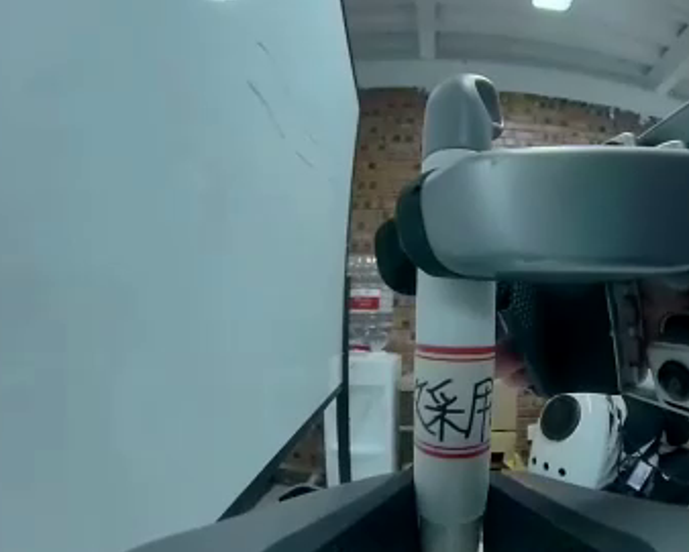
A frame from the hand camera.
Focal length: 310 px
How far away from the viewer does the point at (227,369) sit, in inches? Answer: 12.4
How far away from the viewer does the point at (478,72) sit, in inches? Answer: 64.8
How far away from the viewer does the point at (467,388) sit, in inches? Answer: 3.0
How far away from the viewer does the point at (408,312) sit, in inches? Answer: 62.4
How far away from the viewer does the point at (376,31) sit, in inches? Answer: 71.1
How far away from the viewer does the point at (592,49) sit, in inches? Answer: 53.9
